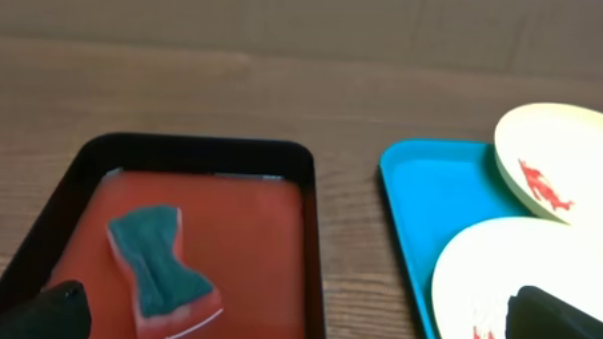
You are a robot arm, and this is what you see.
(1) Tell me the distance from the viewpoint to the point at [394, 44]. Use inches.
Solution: ~24 inches
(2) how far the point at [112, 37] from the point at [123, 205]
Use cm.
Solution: ~35 centimetres
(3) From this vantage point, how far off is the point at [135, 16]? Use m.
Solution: ~0.58 metres
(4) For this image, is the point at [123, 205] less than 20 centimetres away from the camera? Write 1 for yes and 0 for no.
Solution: 0
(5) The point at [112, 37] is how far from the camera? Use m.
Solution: ~0.60 metres
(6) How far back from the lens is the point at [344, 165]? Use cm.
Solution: ~42 centimetres
